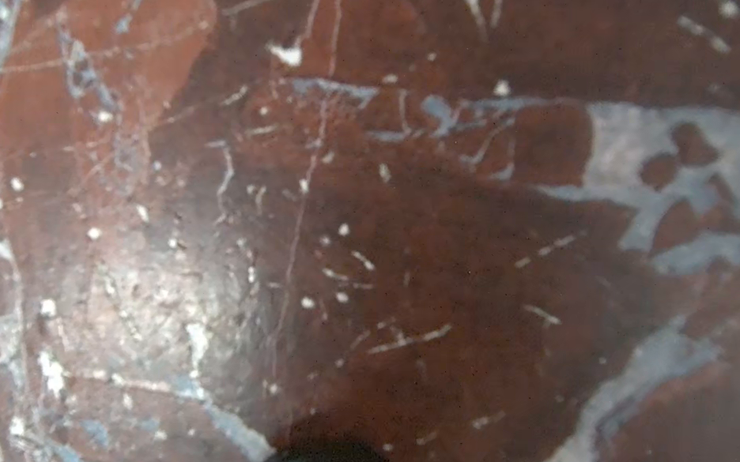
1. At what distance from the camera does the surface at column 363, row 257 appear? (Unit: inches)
3.4 inches
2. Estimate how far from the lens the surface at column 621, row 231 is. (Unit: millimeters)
84 millimeters
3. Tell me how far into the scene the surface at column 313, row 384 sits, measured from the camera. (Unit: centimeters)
9.4 centimeters
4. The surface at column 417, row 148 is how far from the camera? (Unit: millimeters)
80 millimeters
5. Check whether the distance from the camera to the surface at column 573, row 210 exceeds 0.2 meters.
no
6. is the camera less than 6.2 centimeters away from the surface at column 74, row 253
no
